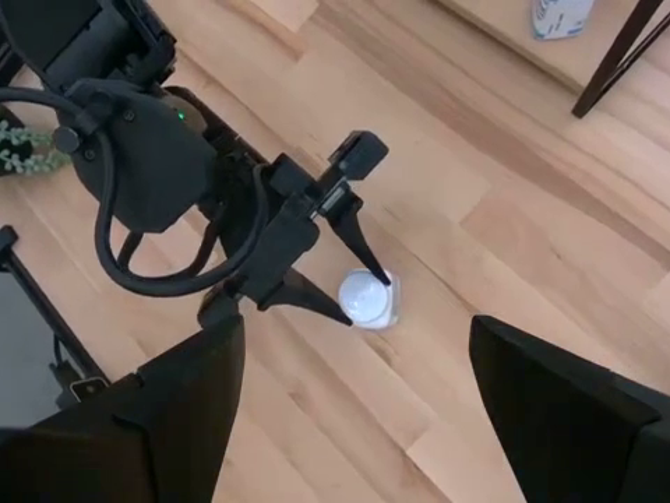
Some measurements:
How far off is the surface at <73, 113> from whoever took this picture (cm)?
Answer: Roughly 20.7 centimeters
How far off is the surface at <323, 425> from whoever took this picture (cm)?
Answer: Roughly 43.5 centimeters
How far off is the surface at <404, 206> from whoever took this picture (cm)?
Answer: Roughly 44.0 centimeters
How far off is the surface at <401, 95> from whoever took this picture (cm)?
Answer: Roughly 45.4 centimeters
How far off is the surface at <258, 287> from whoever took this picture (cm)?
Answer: Roughly 30.1 centimeters
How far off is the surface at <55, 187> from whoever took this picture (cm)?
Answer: Roughly 56.2 centimeters
